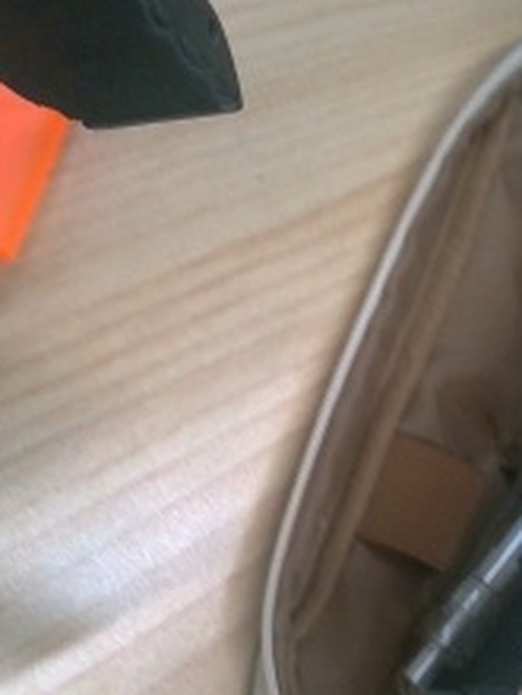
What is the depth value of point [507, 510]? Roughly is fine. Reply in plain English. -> Estimated at 0.16 meters.
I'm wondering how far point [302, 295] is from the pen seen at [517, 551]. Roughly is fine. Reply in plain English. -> 0.08 meters
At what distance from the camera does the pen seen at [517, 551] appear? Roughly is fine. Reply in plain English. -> Approximately 0.16 meters.
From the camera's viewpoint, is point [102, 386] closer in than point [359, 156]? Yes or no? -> yes
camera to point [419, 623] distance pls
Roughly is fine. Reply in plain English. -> Maybe 0.15 meters.
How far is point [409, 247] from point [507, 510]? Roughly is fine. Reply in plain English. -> 0.07 meters or so.
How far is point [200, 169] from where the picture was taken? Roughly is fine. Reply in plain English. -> Somewhere near 0.15 meters.
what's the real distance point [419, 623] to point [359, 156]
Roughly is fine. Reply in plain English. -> I get 0.11 meters.
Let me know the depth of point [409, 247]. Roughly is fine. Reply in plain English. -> Its depth is about 0.16 meters.
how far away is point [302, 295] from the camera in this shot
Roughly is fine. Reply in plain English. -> Its depth is about 0.16 meters.
